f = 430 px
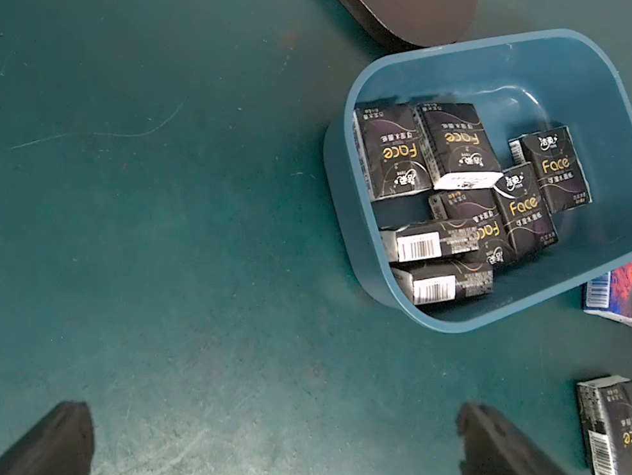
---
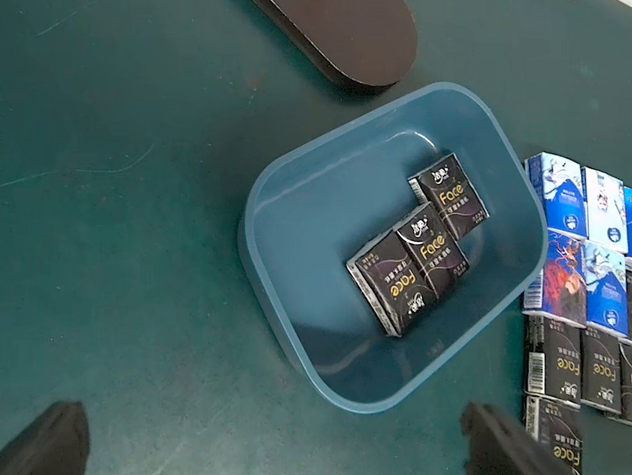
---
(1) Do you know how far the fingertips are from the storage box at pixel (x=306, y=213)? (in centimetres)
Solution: 25.8 centimetres.
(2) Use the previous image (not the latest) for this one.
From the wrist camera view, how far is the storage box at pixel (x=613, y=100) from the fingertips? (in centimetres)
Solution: 35.6 centimetres.
